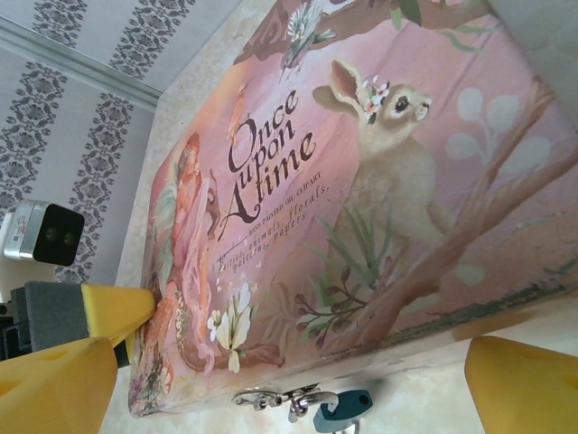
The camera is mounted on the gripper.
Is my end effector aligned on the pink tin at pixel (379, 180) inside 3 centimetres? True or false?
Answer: false
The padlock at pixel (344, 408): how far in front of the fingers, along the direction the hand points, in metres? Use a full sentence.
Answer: Along the tool axis, the padlock at pixel (344, 408) sits beyond the tool tip by 0.040 metres.
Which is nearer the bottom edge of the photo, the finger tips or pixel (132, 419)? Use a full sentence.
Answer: Pixel (132, 419) is closer to the bottom edge than the finger tips.
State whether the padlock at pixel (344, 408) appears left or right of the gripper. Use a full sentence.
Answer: For alignment with the padlock at pixel (344, 408), the direction of travel is right.
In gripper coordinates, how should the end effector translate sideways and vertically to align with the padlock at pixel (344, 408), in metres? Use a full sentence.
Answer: To center the padlock at pixel (344, 408) on the tool axis, the gripper moves 0.025 metres right and 0.076 metres down.
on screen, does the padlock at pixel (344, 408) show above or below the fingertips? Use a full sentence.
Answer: The padlock at pixel (344, 408) appears below the fingertips in the image.
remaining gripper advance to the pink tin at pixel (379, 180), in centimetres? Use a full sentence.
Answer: Counting only the direction the gripper points, the pink tin at pixel (379, 180) is ahead of the jaw tips by 2.4 centimetres.
